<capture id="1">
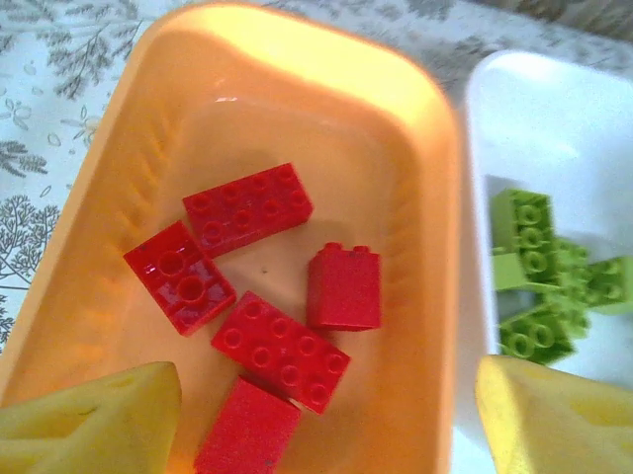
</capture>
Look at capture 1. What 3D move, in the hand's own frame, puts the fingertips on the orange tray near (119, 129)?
left 3.5 inches, up 1.7 inches and forward 3.8 inches
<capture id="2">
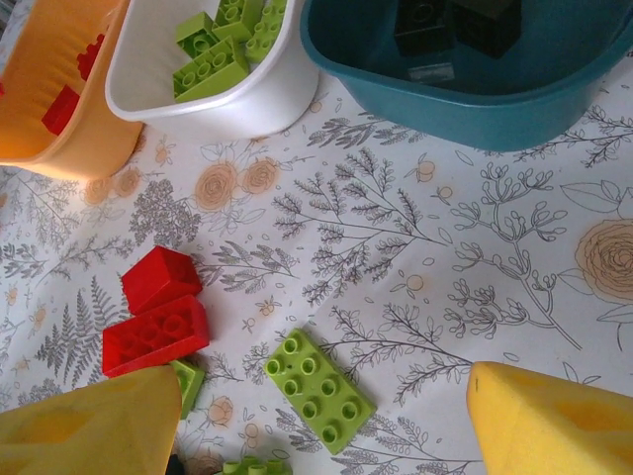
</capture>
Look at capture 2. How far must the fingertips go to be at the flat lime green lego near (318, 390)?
4.9 inches
